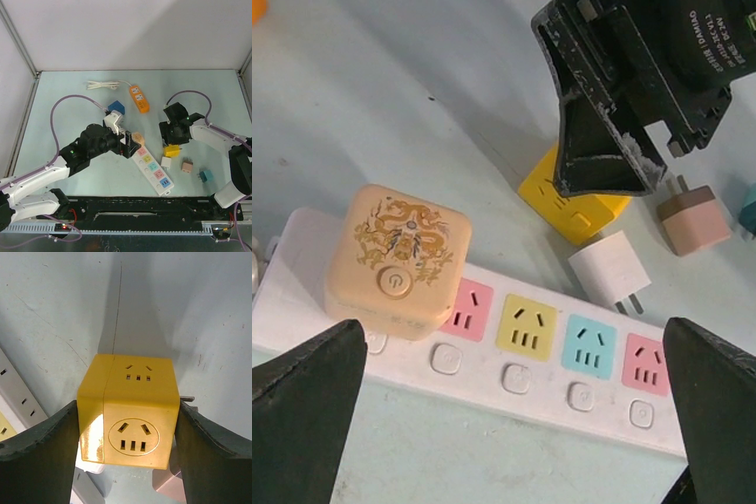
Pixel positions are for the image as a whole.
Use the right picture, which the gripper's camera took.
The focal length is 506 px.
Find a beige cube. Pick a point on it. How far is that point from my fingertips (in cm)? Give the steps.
Where the fingertips would meet: at (514, 330), depth: about 14.9 cm
Beige cube: at (397, 262), depth: about 22.2 cm
Forward = object depth - fingertip depth = 22.2 - 14.9 = 7.3 cm
Right of the fingertips: about -5.3 cm
Down from the fingertips: about -2.1 cm
Straight-line distance = sqrt(forward^2 + right^2 + down^2) = sqrt(7.3^2 + (-5.3)^2 + (-2.1)^2) = 9.3 cm
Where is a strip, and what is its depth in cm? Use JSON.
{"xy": [538, 339], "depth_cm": 29.9}
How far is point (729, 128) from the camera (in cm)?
45.9
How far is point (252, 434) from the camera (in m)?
0.085
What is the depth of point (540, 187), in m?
0.342
